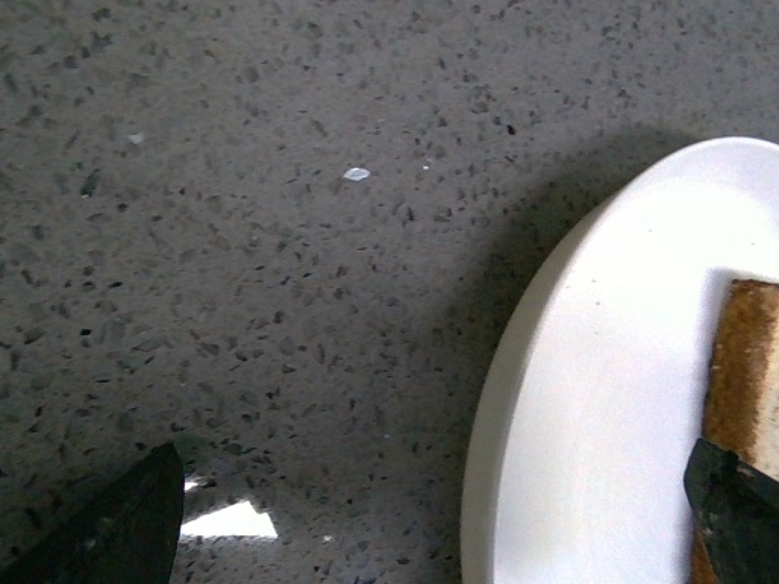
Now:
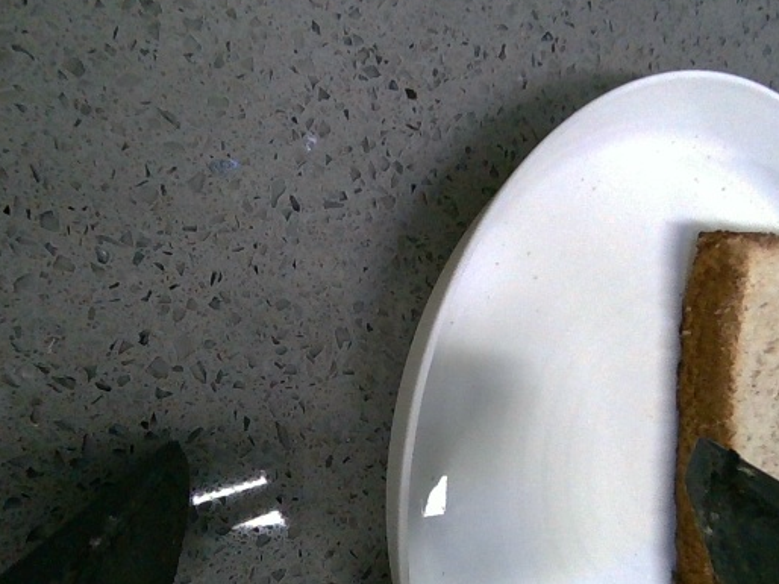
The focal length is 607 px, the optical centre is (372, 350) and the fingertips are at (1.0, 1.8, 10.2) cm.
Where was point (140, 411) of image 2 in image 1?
[268, 383]
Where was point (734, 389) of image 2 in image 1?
[758, 420]
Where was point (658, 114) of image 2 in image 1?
[713, 172]
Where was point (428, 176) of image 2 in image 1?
[518, 204]
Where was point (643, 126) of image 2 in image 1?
[700, 181]
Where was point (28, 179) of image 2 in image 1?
[202, 166]
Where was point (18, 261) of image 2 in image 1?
[186, 236]
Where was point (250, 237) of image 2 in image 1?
[372, 239]
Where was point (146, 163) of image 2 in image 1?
[296, 163]
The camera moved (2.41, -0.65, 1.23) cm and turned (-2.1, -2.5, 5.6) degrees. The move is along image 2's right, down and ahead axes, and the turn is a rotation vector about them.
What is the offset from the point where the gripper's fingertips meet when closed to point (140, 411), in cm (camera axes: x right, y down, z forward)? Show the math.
In image 1: (268, 383)
Lens distortion: small
Without the rotation = (268, 383) rotated by (2.1, 2.5, -5.6) degrees = (298, 369)
Shift in x = 298 - 140 = 158 px
Pixels from centre = 298 - 372 = -74 px
Depth = (focal length * move right - pixels from centre * move ahead) / shift = (607 * 2.41 - (-74) * 1.23) / 158 = (1462.87 - (-91.02)) / 158 = 1553.89 / 158 = 9.8 cm
Right of the camera = (x - centre x) * depth / focal length = (140 - 372) * 9.8 / 607 = -3.7 cm
Down from the camera = (y - centre y) * depth / focal length = (411 - 350) * 9.8 / 607 = 1.0 cm
Offset = (right, down, depth) - fingertips = (-3.7, 1.0, 9.8) - (1.0, 1.8, 10.2) = (-4.7, -0.8, -0.4) cm
Would closing now pinch that exact spot? maybe
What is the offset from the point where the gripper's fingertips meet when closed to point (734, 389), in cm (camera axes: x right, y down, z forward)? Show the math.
In image 1: (758, 420)
Lens distortion: small
Without the rotation = (758, 420) rotated by (2.1, 2.5, -5.6) degrees = (799, 359)
Shift in x = 799 - 734 = 65 px
Pixels from centre = 799 - 372 = 427 px
Depth = (focal length * move right - pixels from centre * move ahead) / shift = (607 * 2.41 - 427 * 1.23) / 65 = (1462.87 - 525.21) / 65 = 937.66 / 65 = 14.4 cm
Right of the camera = (x - centre x) * depth / focal length = (734 - 372) * 14.4 / 607 = 8.6 cm
Down from the camera = (y - centre y) * depth / focal length = (389 - 350) * 14.4 / 607 = 0.9 cm
Offset = (right, down, depth) - fingertips = (8.6, 0.9, 14.4) - (1.0, 1.8, 10.2) = (7.6, -0.9, 4.2) cm
Would closing now pinch that exact spot? no
